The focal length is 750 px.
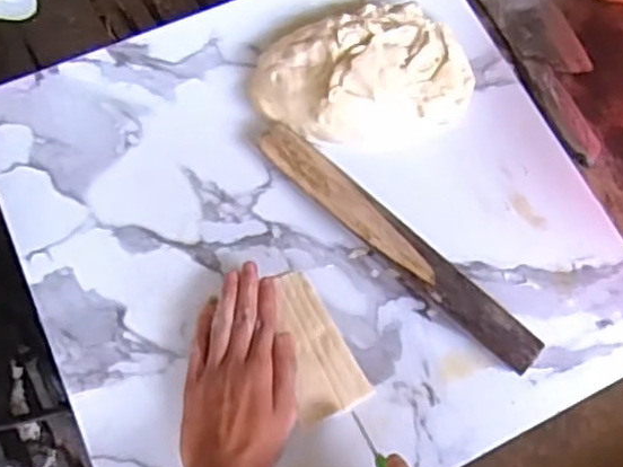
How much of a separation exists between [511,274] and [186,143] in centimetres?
32.3

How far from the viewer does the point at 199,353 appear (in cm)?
61.2

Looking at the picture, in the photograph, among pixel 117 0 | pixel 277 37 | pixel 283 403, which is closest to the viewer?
pixel 283 403

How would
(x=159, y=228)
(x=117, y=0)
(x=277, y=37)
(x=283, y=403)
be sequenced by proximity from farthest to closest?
(x=117, y=0), (x=277, y=37), (x=159, y=228), (x=283, y=403)

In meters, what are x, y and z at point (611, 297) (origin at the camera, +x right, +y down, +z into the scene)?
(0.271, 0.057, 0.660)

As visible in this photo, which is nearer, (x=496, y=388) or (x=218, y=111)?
(x=496, y=388)

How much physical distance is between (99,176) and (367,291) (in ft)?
0.871

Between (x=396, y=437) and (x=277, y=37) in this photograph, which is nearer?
(x=396, y=437)

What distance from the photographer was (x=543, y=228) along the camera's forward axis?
68.2 cm

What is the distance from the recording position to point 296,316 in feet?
2.111

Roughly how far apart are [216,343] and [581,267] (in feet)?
1.093

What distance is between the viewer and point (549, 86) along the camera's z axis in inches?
28.28

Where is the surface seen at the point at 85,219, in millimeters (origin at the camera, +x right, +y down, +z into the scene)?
(-200, -13, 678)

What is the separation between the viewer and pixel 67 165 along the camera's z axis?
697 mm

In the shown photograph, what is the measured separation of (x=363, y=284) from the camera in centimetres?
65.9

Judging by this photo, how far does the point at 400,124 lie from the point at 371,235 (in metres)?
0.112

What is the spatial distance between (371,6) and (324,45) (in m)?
0.071

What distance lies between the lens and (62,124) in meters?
0.712

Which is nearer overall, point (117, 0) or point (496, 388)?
point (496, 388)

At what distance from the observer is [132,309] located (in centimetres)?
65.0

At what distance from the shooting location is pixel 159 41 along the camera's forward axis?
0.744 meters

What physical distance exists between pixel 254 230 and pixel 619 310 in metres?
0.334

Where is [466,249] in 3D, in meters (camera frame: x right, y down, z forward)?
(0.142, 0.015, 0.675)
